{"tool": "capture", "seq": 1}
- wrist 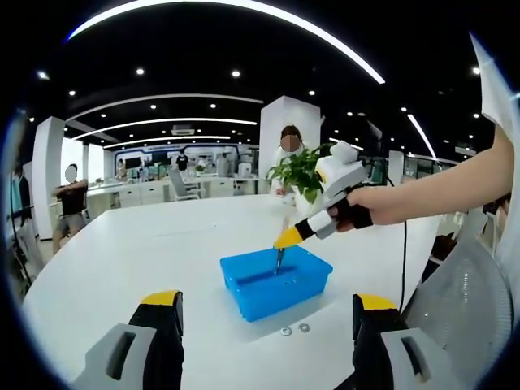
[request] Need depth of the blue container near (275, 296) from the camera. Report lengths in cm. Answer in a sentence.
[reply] I'd estimate 22.1 cm.
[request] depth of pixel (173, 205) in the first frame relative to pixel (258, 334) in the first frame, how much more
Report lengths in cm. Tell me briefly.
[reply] Around 70.0 cm deeper.
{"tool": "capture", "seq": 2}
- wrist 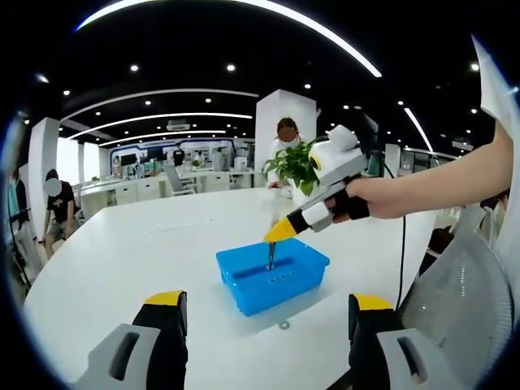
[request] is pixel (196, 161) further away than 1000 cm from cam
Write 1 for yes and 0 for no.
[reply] 0
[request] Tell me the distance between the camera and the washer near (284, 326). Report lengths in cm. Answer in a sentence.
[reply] It's 20.3 cm away.
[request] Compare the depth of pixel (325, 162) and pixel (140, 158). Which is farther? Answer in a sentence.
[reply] It's pixel (140, 158).
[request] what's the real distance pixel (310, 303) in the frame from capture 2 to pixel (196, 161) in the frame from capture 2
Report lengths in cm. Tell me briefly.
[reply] Roughly 501.1 cm in a straight line.
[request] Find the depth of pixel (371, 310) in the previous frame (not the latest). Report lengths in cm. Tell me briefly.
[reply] Estimated at 7.2 cm.
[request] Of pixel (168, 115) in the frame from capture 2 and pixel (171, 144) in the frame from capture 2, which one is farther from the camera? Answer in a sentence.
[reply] Pixel (171, 144) in the frame from capture 2 is the more distant one.
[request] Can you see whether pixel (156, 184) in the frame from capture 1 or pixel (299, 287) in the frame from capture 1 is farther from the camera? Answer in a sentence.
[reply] That would be pixel (156, 184) in the frame from capture 1.
